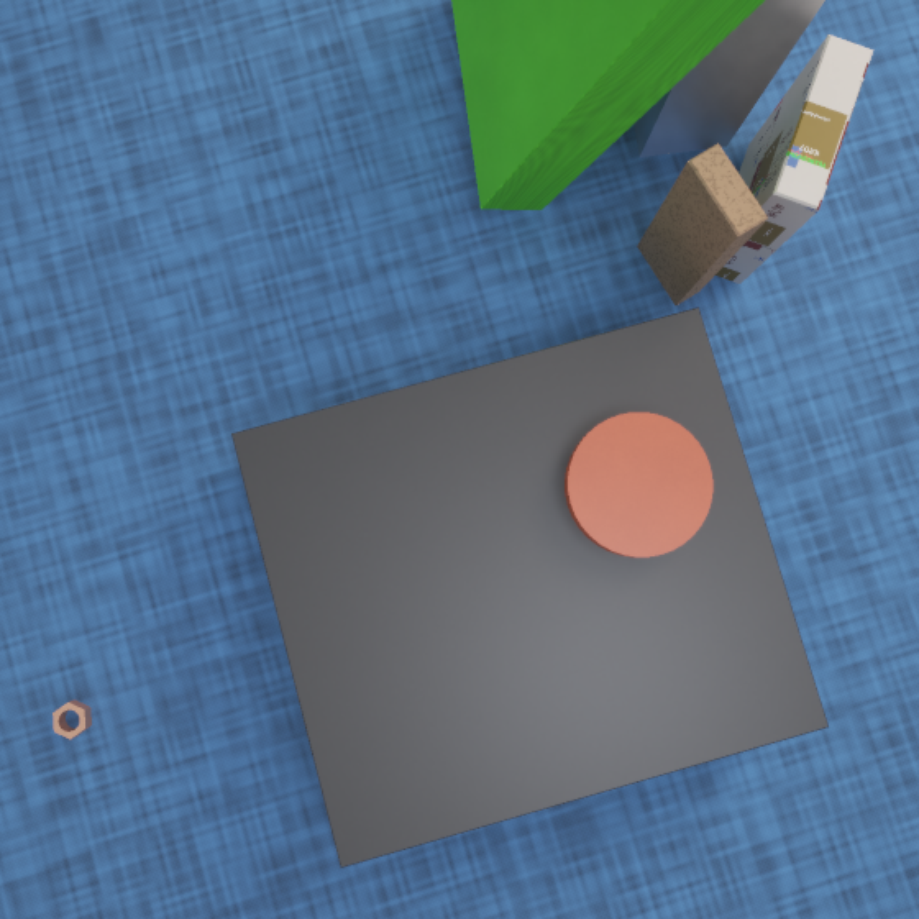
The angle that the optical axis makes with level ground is 84 degrees.
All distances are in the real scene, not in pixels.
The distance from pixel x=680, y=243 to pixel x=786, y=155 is 53 mm.
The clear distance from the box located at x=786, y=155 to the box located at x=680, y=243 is 7 mm.
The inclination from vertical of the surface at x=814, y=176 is 90 degrees.
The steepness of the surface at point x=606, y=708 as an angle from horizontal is 0 degrees.
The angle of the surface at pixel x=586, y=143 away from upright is 0 degrees.
